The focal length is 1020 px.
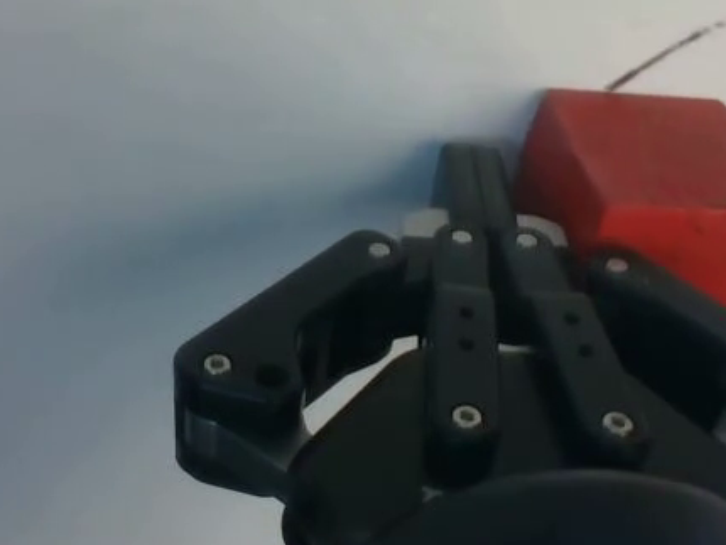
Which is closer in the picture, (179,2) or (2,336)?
(179,2)

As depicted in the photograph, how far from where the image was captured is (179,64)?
0.245 meters

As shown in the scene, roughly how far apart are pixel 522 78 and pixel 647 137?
1.33 inches

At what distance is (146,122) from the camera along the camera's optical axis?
0.253m

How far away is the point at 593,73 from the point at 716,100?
0.109 ft

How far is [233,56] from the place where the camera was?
245mm

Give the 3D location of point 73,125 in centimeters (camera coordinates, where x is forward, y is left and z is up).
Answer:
(25.1, 7.0, 3.5)

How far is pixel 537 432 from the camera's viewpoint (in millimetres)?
146

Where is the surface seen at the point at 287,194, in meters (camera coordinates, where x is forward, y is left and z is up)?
(0.272, 0.020, 0.020)

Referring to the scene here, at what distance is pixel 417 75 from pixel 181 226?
74mm

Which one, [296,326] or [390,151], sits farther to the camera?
[390,151]

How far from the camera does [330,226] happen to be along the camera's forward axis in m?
0.281

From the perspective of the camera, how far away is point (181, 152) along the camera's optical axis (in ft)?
0.853

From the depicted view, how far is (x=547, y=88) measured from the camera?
10.33 inches

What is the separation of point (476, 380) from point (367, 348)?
5.2 cm

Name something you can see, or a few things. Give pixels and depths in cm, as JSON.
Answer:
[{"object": "cube", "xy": [662, 193], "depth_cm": 22.7}]

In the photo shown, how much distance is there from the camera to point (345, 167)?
26.9cm

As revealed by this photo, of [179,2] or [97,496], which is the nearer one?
[179,2]
